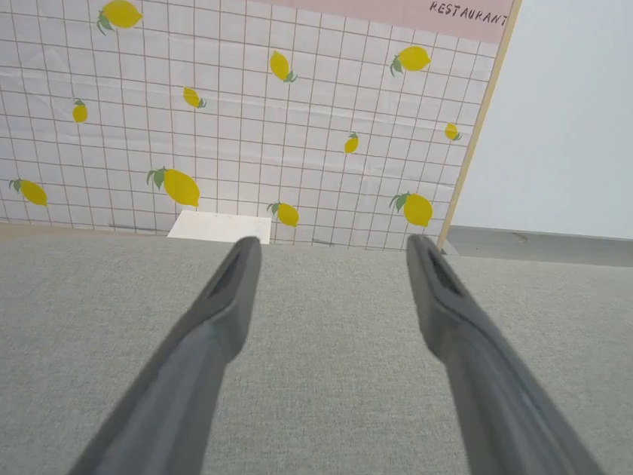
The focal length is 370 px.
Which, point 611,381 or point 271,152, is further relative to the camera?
point 271,152

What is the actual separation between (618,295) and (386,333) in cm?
31.3

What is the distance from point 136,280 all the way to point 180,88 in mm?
575

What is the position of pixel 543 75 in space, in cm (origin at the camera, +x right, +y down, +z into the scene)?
(61.9, -44.2, 98.3)

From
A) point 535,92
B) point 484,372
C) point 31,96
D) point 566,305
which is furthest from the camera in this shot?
point 535,92

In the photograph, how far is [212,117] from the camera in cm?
81.3

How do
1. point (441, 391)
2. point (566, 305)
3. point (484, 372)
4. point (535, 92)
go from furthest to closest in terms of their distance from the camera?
point (535, 92)
point (566, 305)
point (441, 391)
point (484, 372)

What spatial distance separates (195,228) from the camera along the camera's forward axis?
33.90 inches

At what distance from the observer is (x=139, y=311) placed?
30.6 centimetres

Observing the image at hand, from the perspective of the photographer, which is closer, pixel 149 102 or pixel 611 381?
pixel 611 381

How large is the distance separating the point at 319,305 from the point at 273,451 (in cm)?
13.8

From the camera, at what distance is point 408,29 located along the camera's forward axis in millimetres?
759

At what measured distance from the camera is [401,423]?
241mm

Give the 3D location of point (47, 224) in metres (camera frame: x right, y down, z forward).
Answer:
(-0.670, -0.033, 0.908)

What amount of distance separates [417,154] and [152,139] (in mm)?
617

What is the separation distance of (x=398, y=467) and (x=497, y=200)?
1.122 meters

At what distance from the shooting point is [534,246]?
1313 millimetres

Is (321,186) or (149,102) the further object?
(321,186)

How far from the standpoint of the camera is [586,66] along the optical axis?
3.212ft

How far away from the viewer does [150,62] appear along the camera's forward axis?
29.30 inches

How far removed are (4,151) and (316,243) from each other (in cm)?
75.7

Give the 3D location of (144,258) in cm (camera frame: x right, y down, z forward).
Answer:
(-17.6, 2.1, 37.7)

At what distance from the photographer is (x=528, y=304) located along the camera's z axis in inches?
15.00
